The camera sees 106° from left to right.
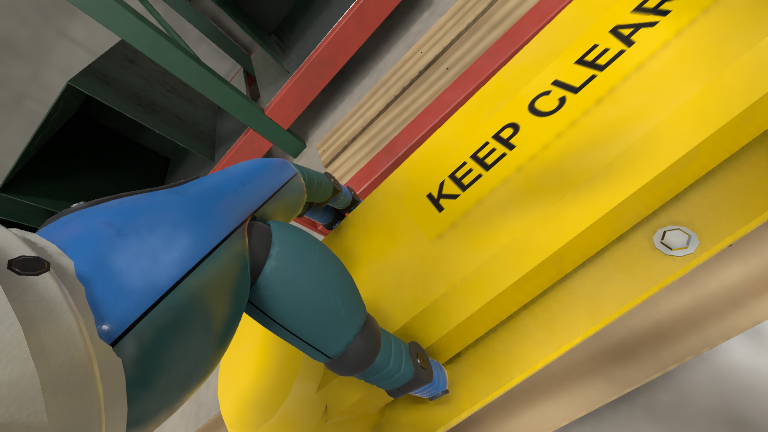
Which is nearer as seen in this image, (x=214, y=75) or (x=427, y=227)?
(x=427, y=227)

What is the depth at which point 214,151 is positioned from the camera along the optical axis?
1.17m

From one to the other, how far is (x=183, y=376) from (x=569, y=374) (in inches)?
13.45

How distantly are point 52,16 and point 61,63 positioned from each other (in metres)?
0.20

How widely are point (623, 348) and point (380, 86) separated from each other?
69.4 cm

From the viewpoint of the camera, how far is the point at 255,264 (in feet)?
0.26

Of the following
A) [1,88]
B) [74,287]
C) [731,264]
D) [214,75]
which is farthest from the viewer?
[1,88]

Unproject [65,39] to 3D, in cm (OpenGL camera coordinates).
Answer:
(-148.9, 82.5, -135.6)

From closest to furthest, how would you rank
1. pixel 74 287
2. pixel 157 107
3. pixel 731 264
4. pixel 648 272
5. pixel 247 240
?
1. pixel 74 287
2. pixel 247 240
3. pixel 648 272
4. pixel 731 264
5. pixel 157 107

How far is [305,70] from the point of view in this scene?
3.145ft

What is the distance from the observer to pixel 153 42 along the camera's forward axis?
778 mm

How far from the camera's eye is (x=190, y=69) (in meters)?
0.84

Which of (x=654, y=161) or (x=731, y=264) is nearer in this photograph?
(x=654, y=161)

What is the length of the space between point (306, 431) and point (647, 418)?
398mm

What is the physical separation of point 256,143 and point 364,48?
0.59m

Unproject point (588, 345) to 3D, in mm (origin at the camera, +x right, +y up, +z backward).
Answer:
(201, -127, -285)

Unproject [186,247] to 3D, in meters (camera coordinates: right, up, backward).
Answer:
(-0.041, -0.007, -0.060)

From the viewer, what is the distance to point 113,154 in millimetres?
1382

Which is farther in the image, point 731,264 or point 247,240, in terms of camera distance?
point 731,264

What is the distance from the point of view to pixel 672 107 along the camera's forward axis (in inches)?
4.10

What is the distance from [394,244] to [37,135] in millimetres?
1347

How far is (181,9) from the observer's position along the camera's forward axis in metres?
1.35

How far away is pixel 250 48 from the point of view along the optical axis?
64.73 inches
